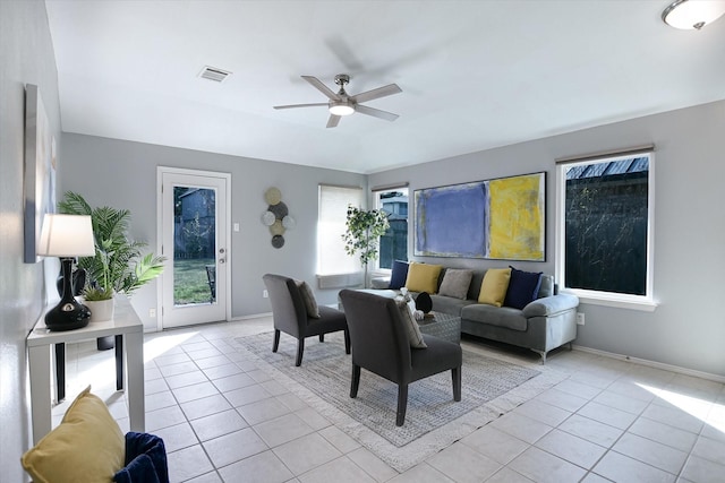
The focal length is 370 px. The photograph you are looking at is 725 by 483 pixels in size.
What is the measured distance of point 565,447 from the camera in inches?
90.1

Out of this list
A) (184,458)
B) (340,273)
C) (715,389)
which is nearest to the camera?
(184,458)

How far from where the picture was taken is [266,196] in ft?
18.9

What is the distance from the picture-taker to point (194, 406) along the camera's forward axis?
280 centimetres

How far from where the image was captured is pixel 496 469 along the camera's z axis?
6.78 feet

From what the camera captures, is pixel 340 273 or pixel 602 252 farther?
pixel 340 273

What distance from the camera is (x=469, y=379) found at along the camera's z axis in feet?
10.9

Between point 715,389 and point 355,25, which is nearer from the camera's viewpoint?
point 355,25

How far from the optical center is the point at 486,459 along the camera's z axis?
2.16 metres

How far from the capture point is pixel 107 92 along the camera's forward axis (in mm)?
3830

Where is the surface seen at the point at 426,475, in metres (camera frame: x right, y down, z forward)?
(0.35, 1.27, 2.02)

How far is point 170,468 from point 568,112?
4533 millimetres

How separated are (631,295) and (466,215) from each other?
216 cm

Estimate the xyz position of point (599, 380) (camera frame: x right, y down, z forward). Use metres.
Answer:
(2.12, 1.24, 3.31)

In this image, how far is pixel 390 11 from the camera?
2.46 metres

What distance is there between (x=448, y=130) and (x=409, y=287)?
7.40ft

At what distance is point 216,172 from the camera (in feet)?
17.4

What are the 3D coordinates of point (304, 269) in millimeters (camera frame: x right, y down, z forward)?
(-976, 474, 6215)

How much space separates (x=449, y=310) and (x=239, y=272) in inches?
121

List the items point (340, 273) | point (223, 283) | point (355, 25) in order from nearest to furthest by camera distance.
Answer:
point (355, 25) < point (223, 283) < point (340, 273)

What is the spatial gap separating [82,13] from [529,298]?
15.2ft

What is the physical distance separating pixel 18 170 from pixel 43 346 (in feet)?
2.69

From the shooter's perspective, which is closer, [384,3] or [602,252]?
[384,3]
